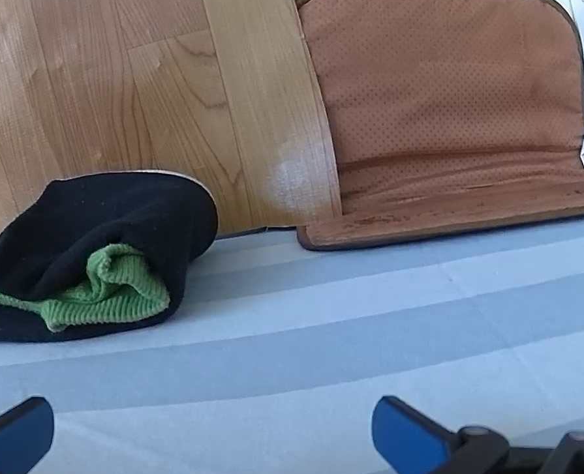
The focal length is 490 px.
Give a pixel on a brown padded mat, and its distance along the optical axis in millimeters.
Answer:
[456,126], 435 millimeters

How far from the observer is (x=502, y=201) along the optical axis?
1.348 ft

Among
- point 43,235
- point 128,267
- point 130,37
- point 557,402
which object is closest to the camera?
point 557,402

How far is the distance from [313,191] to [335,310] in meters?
0.169

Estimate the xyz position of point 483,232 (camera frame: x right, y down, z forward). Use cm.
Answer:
(15.5, -0.7, 37.2)

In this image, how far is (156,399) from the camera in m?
0.231

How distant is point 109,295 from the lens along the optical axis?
0.943ft

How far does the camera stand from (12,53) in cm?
39.7

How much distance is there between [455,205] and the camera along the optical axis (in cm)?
41.6

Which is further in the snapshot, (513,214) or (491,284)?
(513,214)

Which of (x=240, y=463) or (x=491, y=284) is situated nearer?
(x=240, y=463)

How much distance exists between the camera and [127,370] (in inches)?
10.32

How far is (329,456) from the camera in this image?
175 mm

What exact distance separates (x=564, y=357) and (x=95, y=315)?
0.885ft

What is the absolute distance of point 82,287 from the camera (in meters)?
0.286

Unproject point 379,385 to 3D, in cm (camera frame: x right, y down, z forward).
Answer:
(4.2, 6.7, 21.6)

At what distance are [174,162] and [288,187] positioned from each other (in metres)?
0.109

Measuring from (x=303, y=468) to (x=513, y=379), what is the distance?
0.346 ft
